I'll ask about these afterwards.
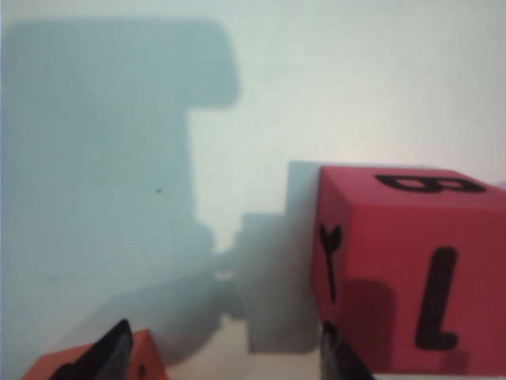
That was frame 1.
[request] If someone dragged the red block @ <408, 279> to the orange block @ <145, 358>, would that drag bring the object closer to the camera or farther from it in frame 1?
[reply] farther
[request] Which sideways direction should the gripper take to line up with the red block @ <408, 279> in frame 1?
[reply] right
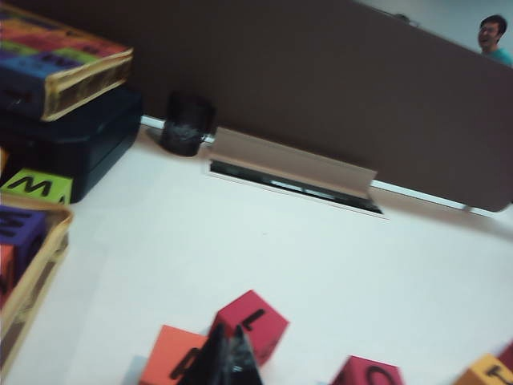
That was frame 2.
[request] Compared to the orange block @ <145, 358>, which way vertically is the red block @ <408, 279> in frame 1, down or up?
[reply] up
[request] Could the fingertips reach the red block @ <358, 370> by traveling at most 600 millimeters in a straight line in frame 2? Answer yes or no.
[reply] Yes.
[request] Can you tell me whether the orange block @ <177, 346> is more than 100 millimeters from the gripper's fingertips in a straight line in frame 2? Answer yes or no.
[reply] Yes.
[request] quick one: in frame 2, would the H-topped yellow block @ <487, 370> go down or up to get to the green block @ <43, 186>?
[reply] up
